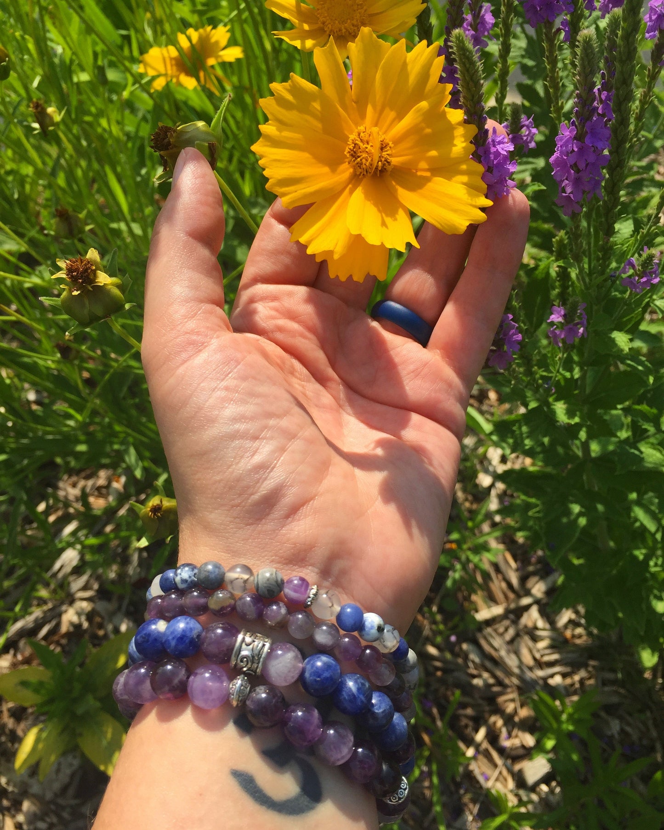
Q1. depth from camera for the yellow coreopsis flower @ [369, 154]
A1. 23.0 centimeters

Q2. depth from camera for the blue silicone ring @ [403, 320]
A2. 25.8 centimeters

Q3. depth from camera for pixel [608, 574]
A3. 26.2 centimeters

